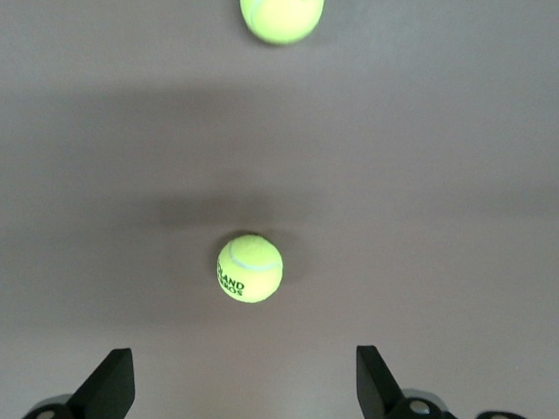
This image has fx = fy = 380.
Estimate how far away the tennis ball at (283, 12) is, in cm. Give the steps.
Physical size ≈ 6.2 cm
Endpoints: (241, 12), (322, 12)
Size in pixels = 322 − 241 = 81 px
Depth = focal length × physical size ÷ size in pixels = 380 × 6.2 ÷ 81 = 29.1 cm
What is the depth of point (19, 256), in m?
0.417
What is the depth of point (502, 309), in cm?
44.5
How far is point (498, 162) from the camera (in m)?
0.376
